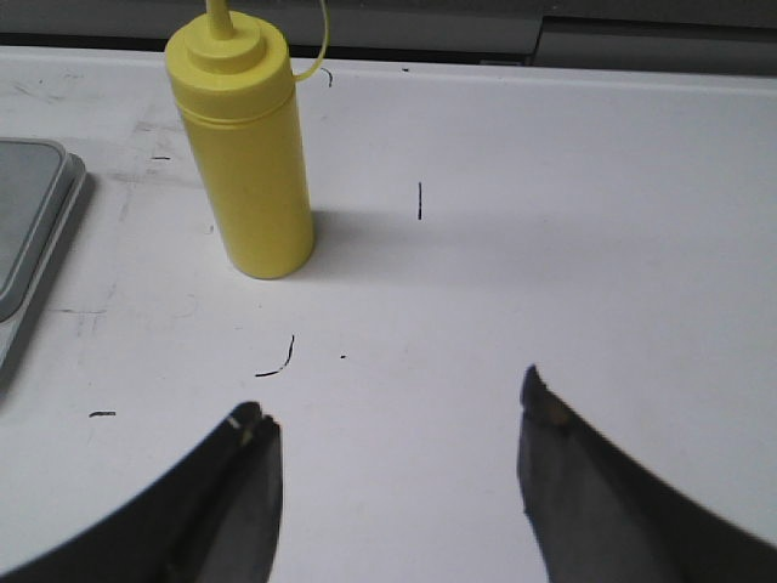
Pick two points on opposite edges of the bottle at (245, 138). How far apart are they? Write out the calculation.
Real size ~ 5.8 cm
Endpoints: (192, 151), (299, 125)
Size in pixels = sqrt((299 - 192)**2 + (151 - 125)**2) = 110 px
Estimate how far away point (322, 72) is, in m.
0.543
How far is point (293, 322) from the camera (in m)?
0.398
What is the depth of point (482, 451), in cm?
35.2
